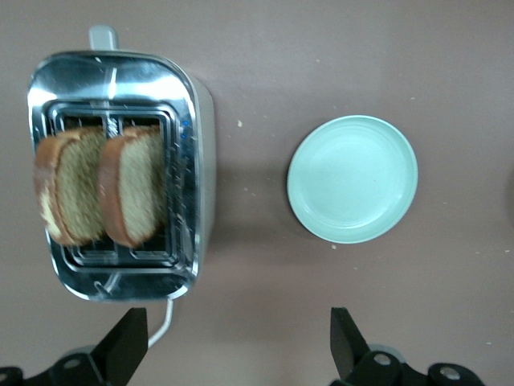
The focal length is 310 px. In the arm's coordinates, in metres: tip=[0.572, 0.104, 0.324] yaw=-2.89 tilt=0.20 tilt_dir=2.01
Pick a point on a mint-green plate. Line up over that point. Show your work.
Mint-green plate: at (352, 177)
Where the gripper would land: (244, 176)
Offset right in the image ≈ 0.168 m
Offset up in the image ≈ -0.005 m
Image right, in the arm's axes = (cos(yaw), sin(yaw)) = (cos(-2.89), sin(-2.89)) = (-0.969, -0.249)
Image up, in the arm's axes = (-sin(yaw), cos(yaw)) = (0.249, -0.969)
Move = offset right · image right + offset up · image up = 0.168 · (-0.969, -0.249) + (-0.005) · (0.249, -0.969) = (-0.164, -0.037) m
Target = tip + move = (0.572, 0.104) + (-0.164, -0.037) = (0.408, 0.067) m
Length of the move = √((-0.164)² + (-0.037)²) = 0.168 m
Lined up before the move (within 0.02 m)? 0.168 ≥ 0.02, so no
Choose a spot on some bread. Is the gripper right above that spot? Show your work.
Bread: at (67, 161)
Where the gripper would land: (244, 176)
Offset right in the image ≈ -0.146 m
Offset up in the image ≈ 0.064 m
Image right, in the arm's axes = (cos(yaw), sin(yaw)) = (cos(-2.89), sin(-2.89)) = (-0.969, -0.249)
Image up, in the arm's axes = (-sin(yaw), cos(yaw)) = (0.249, -0.969)
Move = offset right · image right + offset up · image up = -0.146 · (-0.969, -0.249) + 0.064 · (0.249, -0.969) = (0.157, -0.026) m
Target = tip + move = (0.572, 0.104) + (0.157, -0.026) = (0.729, 0.078) m
Length of the move = √(0.157² + (-0.026)²) = 0.159 m
Lined up (within 0.02 m)? 0.159 ≥ 0.02, so no
